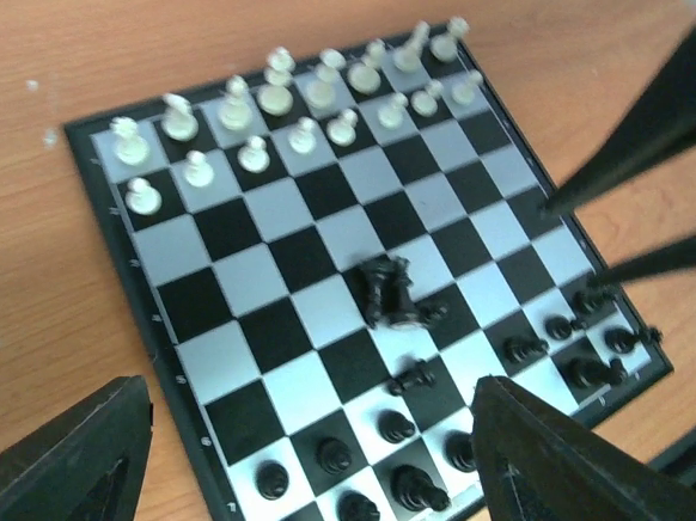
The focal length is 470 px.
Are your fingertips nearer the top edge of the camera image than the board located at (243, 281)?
No
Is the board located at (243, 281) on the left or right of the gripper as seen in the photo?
Left
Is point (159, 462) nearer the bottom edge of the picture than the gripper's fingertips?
Yes
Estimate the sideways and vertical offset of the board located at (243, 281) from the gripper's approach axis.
Left 3.7 cm / down 5.6 cm
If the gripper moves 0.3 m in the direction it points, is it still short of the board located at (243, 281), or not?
No
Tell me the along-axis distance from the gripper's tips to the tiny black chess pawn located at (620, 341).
15.4 cm
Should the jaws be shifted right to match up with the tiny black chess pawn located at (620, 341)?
Yes
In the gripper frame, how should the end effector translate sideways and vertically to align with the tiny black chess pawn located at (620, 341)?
Right 18.4 cm / down 10.2 cm
